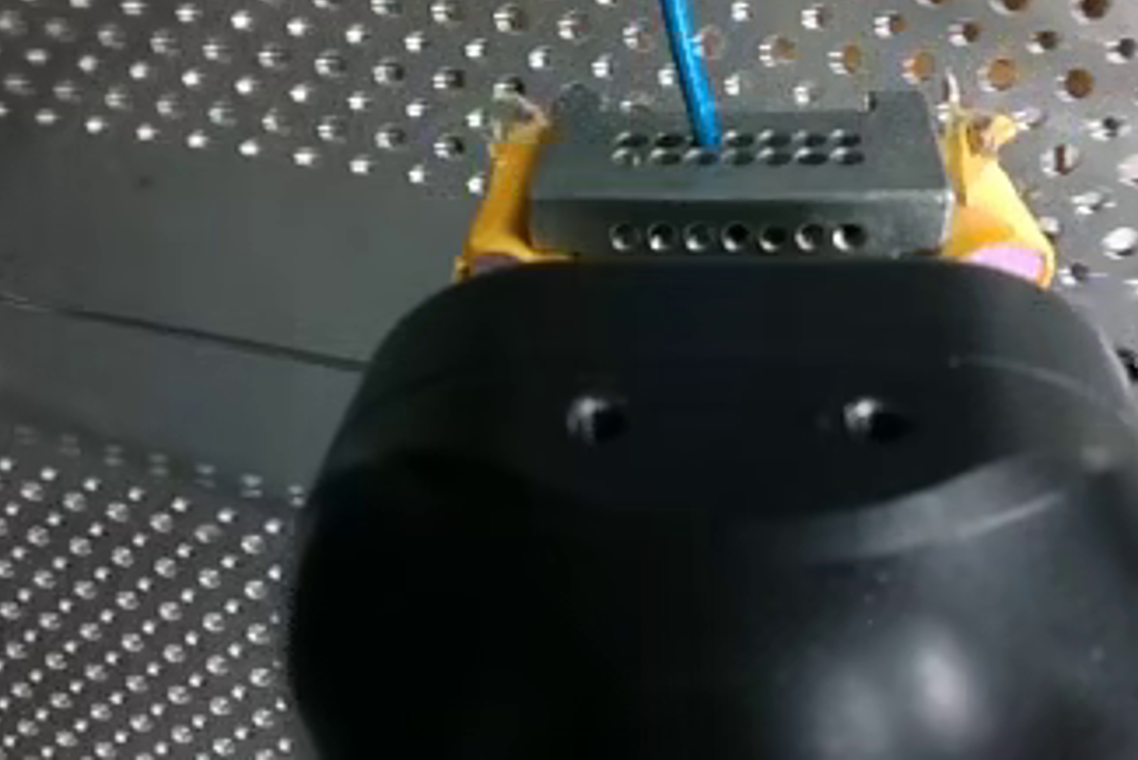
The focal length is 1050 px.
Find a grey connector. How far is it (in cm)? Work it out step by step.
Position in the image: (821, 183)
Endpoints: (537, 173), (943, 173)
Size in pixels = 943 - 537 = 406 px
Physical size ≈ 4.7 cm
Distance = focal length * physical size / size in pixels = 1050 * 4.7 / 406 = 12.2 cm
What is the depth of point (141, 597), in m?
0.428
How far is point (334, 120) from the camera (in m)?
0.346
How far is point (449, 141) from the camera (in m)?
0.339
